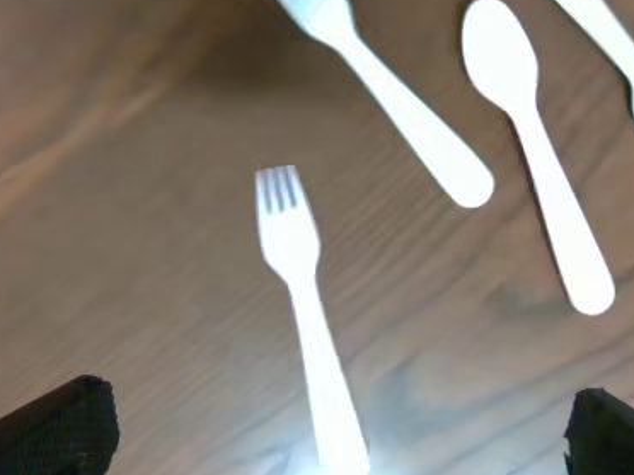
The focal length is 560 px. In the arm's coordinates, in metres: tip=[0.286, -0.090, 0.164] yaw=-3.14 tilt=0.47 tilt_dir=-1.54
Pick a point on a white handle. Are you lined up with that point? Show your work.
White handle: pixel (462, 174)
Spot straight below the gripper: (344, 310)
Error right in the picture ≈ 0.058 m
Error up in the picture ≈ 0.067 m
Picture right, in the arm's axes = (cos(yaw), sin(yaw)) = (cos(-3.14), sin(-3.14)) = (-1.000, -0.002)
Picture up, in the arm's axes = (-sin(yaw), cos(yaw)) = (0.002, -1.000)
Move = error right × picture right + error up × picture up = 0.058 × (-1.000, -0.002) + 0.067 × (0.002, -1.000) = (-0.058, -0.067) m
Goal = tip + move = (0.286, -0.090) + (-0.058, -0.067) = (0.228, -0.157) m
Length of the move = √((-0.058)² + (-0.067)²) = 0.089 m
Lined up (within 0.02 m)? 0.089 ≥ 0.02, so no
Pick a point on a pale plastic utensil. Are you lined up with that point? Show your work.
Pale plastic utensil: pixel (314, 2)
Spot straight below the gripper: (344, 310)
Error right in the picture ≈ -0.016 m
Error up in the picture ≈ 0.153 m
Picture right, in the arm's axes = (cos(yaw), sin(yaw)) = (cos(-3.14), sin(-3.14)) = (-1.000, -0.002)
Picture up, in the arm's axes = (-sin(yaw), cos(yaw)) = (0.002, -1.000)
Move = error right × picture right + error up × picture up = -0.016 × (-1.000, -0.002) + 0.153 × (0.002, -1.000) = (0.016, -0.153) m
Goal = tip + move = (0.286, -0.090) + (0.016, -0.153) = (0.302, -0.243) m
Length of the move = √(0.016² + (-0.153)²) = 0.154 m
Lined up (within 0.02 m)? 0.154 ≥ 0.02, so no
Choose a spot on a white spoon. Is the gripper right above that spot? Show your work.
White spoon: pixel (500, 57)
Spot straight below the gripper: (344, 310)
Error right in the picture ≈ 0.076 m
Error up in the picture ≈ 0.125 m
Picture right, in the arm's axes = (cos(yaw), sin(yaw)) = (cos(-3.14), sin(-3.14)) = (-1.000, -0.002)
Picture up, in the arm's axes = (-sin(yaw), cos(yaw)) = (0.002, -1.000)
Move = error right × picture right + error up × picture up = 0.076 × (-1.000, -0.002) + 0.125 × (0.002, -1.000) = (-0.076, -0.125) m
Goal = tip + move = (0.286, -0.090) + (-0.076, -0.125) = (0.210, -0.215) m
Length of the move = √((-0.076)² + (-0.125)²) = 0.146 m
Lined up (within 0.02 m)? 0.146 ≥ 0.02, so no
